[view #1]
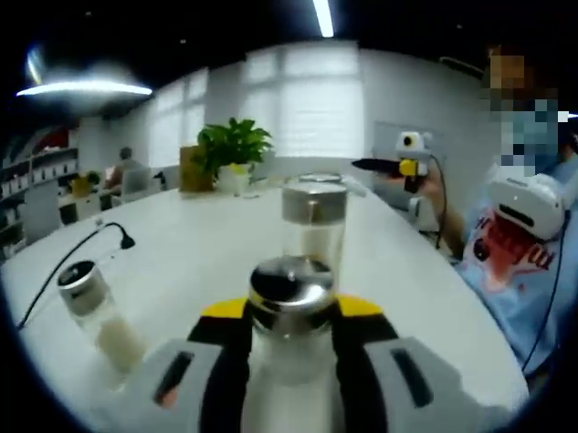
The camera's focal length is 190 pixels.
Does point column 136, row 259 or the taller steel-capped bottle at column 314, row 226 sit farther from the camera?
point column 136, row 259
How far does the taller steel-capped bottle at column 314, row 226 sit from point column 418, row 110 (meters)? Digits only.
2.73
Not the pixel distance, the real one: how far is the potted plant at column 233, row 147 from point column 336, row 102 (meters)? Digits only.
1.86
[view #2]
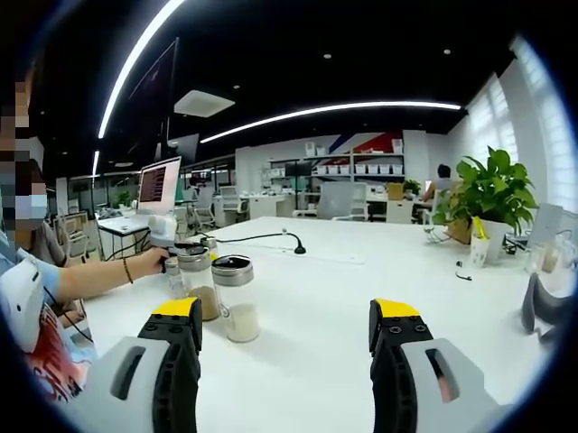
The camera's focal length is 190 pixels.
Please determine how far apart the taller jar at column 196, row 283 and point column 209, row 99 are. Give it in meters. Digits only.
3.40
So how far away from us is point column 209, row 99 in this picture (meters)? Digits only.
2.63
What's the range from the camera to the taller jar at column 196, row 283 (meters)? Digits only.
0.26
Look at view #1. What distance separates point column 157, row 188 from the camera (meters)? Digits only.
2.37
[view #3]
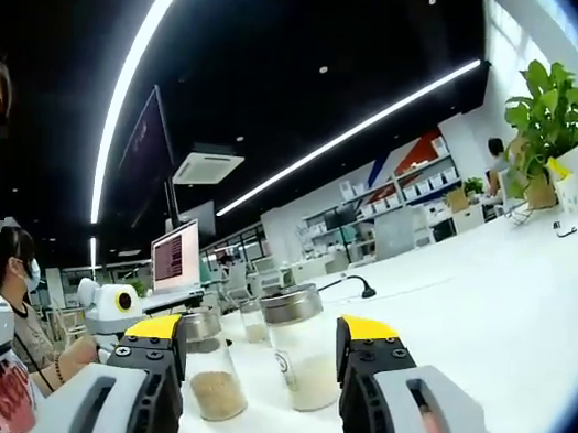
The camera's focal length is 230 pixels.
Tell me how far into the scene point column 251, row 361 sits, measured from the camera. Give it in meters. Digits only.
0.32
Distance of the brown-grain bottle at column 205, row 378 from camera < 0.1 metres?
no
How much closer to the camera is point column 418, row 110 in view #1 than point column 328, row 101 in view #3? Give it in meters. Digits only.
1.14
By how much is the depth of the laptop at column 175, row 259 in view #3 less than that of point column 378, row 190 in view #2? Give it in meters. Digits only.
2.24
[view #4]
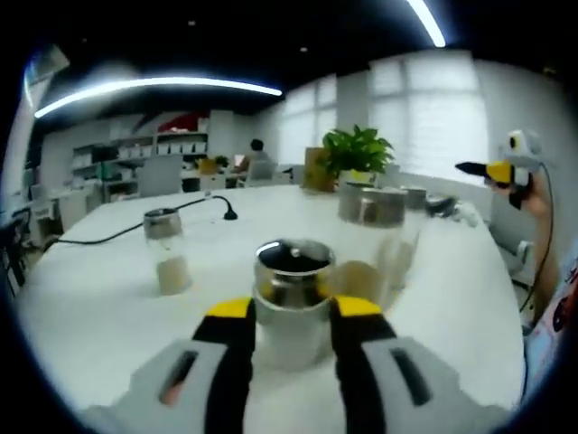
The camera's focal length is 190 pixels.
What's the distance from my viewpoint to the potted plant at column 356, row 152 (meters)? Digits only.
0.85
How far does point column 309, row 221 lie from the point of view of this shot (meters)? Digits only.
0.47
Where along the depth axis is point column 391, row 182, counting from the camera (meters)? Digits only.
1.19
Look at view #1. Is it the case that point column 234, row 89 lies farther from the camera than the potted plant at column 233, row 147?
yes
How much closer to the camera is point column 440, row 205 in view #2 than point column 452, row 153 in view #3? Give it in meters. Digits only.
3.31
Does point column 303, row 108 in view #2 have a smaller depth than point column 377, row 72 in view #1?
no
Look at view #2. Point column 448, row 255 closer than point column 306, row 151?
yes
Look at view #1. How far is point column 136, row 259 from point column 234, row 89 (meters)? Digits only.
2.90
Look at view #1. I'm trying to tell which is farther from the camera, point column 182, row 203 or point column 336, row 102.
point column 336, row 102
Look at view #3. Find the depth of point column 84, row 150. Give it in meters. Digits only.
1.97
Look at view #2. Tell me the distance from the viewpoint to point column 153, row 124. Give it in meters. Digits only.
0.55
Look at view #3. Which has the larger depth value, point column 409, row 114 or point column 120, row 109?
point column 409, row 114
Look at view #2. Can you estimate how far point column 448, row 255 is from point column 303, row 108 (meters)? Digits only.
3.90
